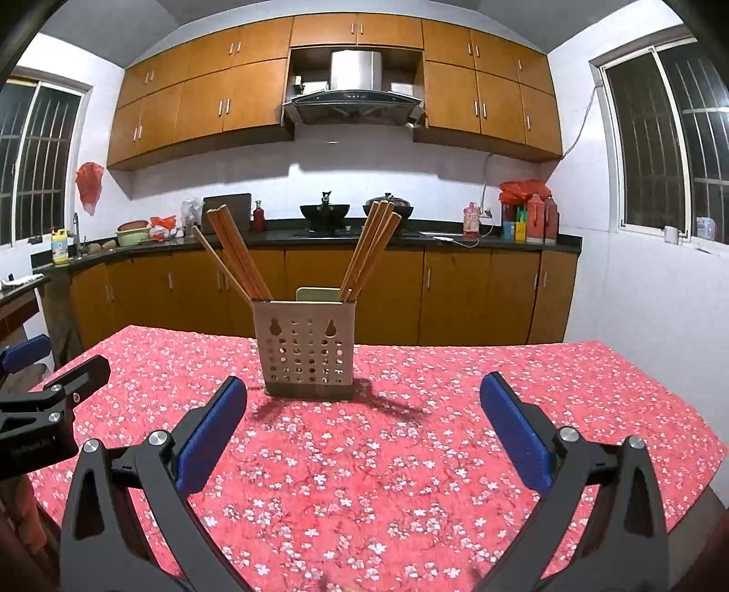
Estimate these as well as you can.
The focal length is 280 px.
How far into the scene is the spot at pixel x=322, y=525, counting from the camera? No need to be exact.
18 cm.
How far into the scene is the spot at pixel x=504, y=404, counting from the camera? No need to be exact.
9 cm.
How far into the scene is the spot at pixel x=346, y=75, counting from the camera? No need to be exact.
144 cm.
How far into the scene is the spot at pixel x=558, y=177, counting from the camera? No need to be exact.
166 cm.
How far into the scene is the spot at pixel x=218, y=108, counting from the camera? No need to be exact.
139 cm.
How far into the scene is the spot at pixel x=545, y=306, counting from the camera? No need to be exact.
163 cm.
